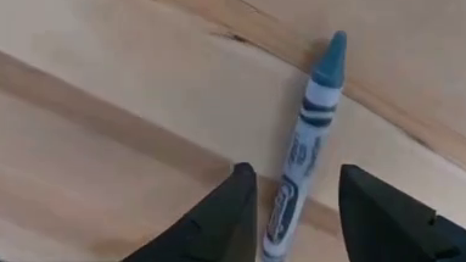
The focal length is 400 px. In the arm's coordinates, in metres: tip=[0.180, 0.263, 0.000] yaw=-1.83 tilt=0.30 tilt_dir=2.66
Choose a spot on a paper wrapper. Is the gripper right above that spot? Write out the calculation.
Paper wrapper: at (304, 148)
Spot straight below the gripper: (305, 168)
Gap right in the picture ≈ 0.000 m
Gap up in the picture ≈ 0.008 m
Picture right, in the arm's axes = (cos(yaw), sin(yaw)) = (cos(-1.83), sin(-1.83)) = (-0.256, -0.967)
Picture up, in the arm's axes = (-sin(yaw), cos(yaw)) = (0.967, -0.256)
Move = gap right · picture right + gap up · picture up = 0.000 · (-0.256, -0.967) + 0.008 · (0.967, -0.256) = (0.008, -0.002) m
New position = tip + move = (0.180, 0.263) + (0.008, -0.002) = (0.188, 0.261) m
Length of the move = √(0.008² + (-0.002)²) = 0.008 m
Lined up (within 0.02 m)? 0.008 < 0.02, so yes
